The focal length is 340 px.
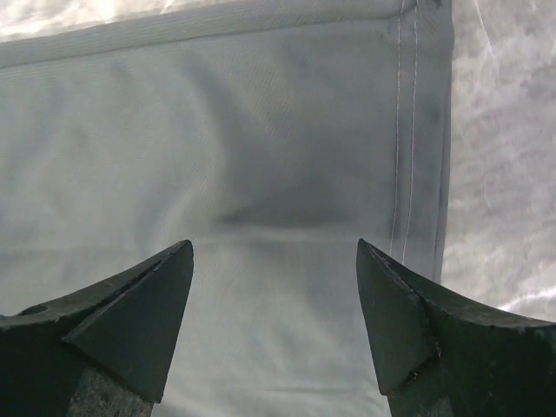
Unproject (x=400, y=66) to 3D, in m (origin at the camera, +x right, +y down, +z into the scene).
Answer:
(0.046, -0.056, 0.135)

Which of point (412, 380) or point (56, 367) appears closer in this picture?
point (56, 367)

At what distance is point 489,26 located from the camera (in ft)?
0.41

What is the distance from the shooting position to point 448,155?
14.6cm

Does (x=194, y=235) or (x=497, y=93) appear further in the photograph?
(x=194, y=235)

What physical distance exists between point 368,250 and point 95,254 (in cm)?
15.0

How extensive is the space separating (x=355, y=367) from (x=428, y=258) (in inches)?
3.21

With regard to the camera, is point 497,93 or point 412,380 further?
point 497,93

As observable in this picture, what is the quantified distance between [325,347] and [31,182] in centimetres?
18.2

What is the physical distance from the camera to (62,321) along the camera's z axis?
2.55 inches

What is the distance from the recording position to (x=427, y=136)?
0.472ft

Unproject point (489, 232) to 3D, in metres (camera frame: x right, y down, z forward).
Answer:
(0.095, 0.012, 0.157)

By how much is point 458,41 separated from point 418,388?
0.401 ft

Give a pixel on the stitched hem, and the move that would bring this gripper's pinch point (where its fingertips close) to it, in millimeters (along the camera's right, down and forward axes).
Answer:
[417,130], offset (61, -51, -6)

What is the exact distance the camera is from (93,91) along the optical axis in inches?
6.04

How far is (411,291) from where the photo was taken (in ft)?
0.29

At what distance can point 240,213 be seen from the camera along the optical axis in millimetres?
169

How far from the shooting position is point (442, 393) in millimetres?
69
